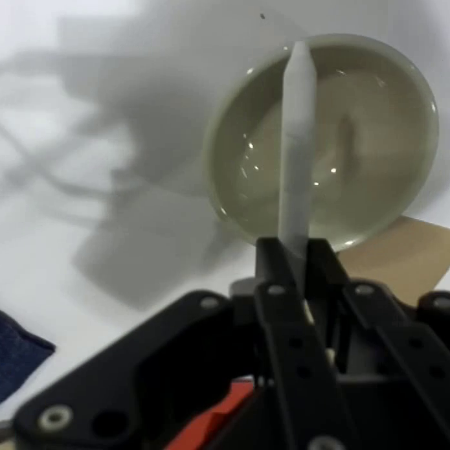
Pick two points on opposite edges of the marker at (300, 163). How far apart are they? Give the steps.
Physical size ≈ 1.1 cm
Edges: (280, 163), (313, 164)
Size in pixels = √((313 − 280)² + (164 − 163)²) = 33 px
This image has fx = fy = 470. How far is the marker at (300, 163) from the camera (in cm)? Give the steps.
Depth = focal length × physical size ÷ size in pixels = 470 × 1.1 ÷ 33 = 15.7 cm
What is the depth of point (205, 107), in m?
0.31
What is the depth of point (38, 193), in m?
0.33
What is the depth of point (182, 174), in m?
0.33
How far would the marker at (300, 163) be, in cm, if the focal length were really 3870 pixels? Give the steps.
Depth = focal length × physical size ÷ size in pixels = 3870 × 1.1 ÷ 33 = 129.0 cm
